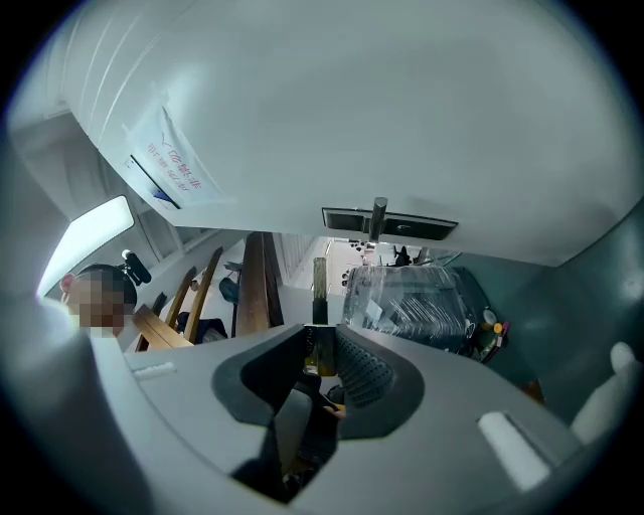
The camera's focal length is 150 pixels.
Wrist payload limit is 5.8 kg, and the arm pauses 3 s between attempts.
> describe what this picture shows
A fisheye view past dark gripper jaws shows a large pale panel with a slot and a taped sheet of paper, a plastic-wrapped grey bundle, some wooden pieces, and a person with a blurred face at the left.
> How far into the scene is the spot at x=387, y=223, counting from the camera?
12.6 inches
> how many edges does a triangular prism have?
9 edges
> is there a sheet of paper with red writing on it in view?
Yes, a white sheet with red writing is stuck to the large pale surface at the upper left.
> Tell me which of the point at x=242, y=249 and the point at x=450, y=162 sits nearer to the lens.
the point at x=450, y=162
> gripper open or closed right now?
The gripper is open, with a gap between its two dark jaws.
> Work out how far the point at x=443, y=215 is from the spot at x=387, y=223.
4.9 inches
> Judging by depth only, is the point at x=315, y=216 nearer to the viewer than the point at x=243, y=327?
yes
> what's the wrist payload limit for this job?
5.8 kg
